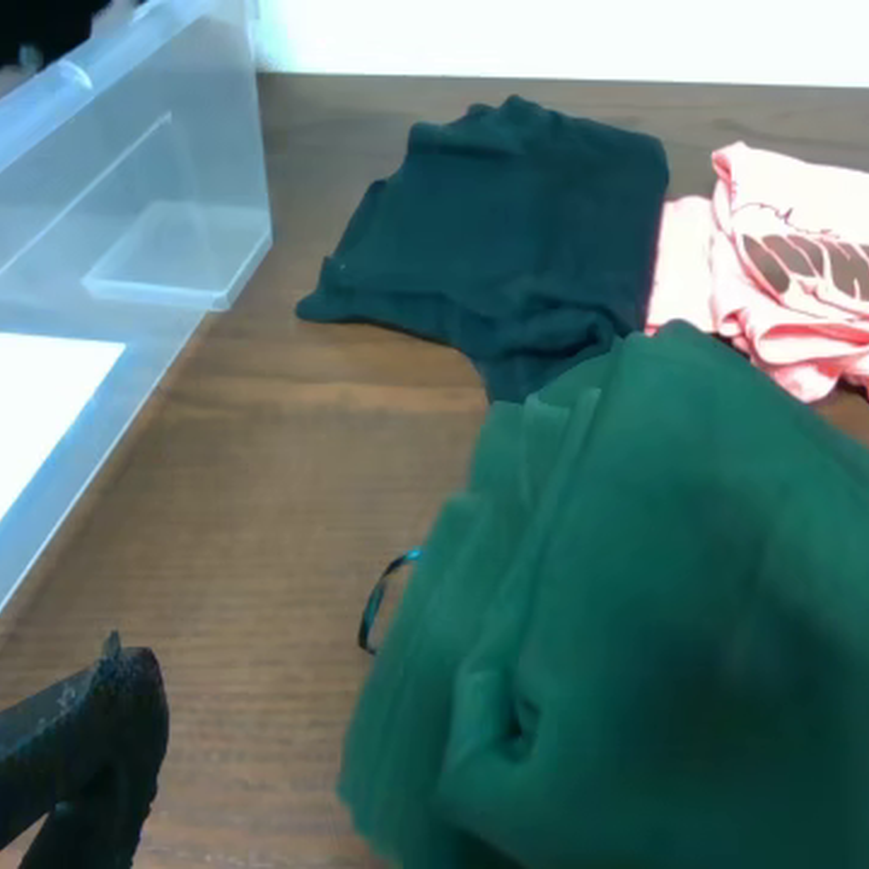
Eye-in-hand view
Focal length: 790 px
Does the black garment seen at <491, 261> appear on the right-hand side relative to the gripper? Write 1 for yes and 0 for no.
0
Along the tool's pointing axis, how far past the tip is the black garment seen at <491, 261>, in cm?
29.1 centimetres
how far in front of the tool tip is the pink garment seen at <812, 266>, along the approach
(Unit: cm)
25.1 centimetres
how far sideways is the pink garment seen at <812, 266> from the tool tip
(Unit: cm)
right 10.6 centimetres
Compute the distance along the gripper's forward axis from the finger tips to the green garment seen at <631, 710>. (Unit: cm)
5.7 centimetres
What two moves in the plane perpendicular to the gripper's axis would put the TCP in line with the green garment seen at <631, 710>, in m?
right 0.017 metres, then down 0.054 metres
